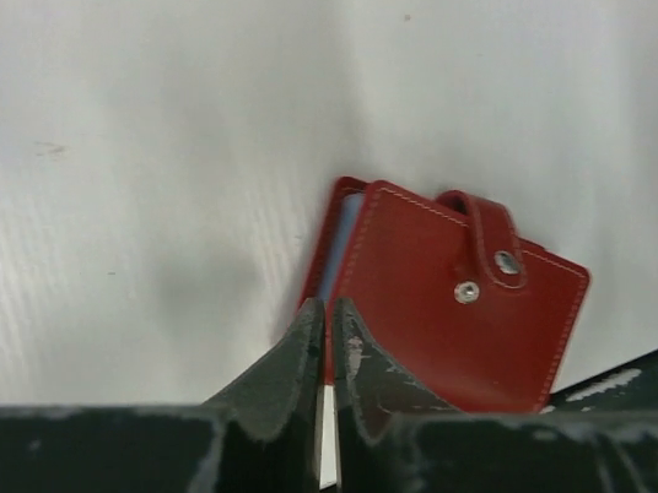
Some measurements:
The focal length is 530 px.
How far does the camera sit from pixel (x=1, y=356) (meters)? 0.164 meters
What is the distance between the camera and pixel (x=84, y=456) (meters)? 0.032 meters
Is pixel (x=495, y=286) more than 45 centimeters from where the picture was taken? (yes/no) No
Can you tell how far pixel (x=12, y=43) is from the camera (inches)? 6.2 inches
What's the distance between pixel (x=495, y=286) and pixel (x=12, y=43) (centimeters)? 17.3 centimeters
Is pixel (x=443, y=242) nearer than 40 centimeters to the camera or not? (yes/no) Yes
